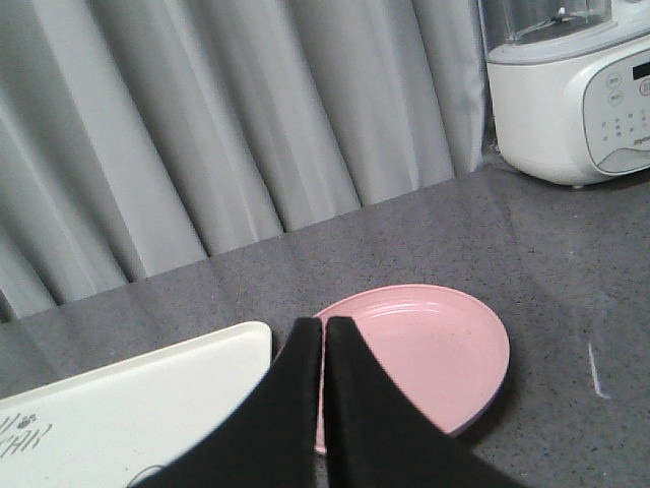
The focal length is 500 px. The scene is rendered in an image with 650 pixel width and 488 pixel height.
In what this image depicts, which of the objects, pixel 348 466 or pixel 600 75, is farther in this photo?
pixel 600 75

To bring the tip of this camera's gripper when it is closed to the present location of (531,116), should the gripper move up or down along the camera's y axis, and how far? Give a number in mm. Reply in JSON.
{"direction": "up", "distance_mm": 169}

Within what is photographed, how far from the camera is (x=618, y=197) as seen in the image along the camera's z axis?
0.592 metres

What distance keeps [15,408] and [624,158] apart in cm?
73.6

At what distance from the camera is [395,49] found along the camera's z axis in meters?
0.715

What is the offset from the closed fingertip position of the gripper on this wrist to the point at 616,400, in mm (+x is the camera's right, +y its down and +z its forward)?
(199, 86, 228)

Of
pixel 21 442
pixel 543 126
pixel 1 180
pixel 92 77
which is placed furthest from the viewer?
pixel 1 180

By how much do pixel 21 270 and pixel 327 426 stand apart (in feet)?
2.722

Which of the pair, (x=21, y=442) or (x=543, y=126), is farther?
(x=543, y=126)

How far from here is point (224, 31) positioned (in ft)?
2.316

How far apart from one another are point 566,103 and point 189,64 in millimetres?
482

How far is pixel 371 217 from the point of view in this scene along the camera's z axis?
761mm

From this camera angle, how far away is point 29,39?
26.77 inches

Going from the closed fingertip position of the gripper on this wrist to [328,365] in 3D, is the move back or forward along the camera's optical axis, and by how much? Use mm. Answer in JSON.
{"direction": "back", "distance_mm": 24}

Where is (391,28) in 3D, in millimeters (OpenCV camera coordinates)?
(92, -280, 704)

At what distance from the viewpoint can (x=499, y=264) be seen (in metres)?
0.540

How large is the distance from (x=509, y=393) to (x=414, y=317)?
0.122 metres

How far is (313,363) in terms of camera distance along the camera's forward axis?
93 millimetres

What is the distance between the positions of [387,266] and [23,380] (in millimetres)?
466

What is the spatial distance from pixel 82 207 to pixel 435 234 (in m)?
0.519

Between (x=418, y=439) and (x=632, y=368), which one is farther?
(x=632, y=368)

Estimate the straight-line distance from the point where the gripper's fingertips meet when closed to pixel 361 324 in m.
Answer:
0.385

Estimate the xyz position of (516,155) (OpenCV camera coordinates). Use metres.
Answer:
(0.257, -0.101, 0.682)

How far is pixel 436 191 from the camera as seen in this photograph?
0.774 metres

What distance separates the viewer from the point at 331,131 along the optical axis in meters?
0.750

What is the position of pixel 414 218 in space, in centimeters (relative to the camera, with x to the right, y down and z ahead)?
(12.6, -1.7, 71.0)

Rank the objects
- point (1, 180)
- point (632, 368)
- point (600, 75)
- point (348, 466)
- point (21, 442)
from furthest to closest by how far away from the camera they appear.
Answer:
point (1, 180) > point (600, 75) > point (21, 442) > point (632, 368) > point (348, 466)
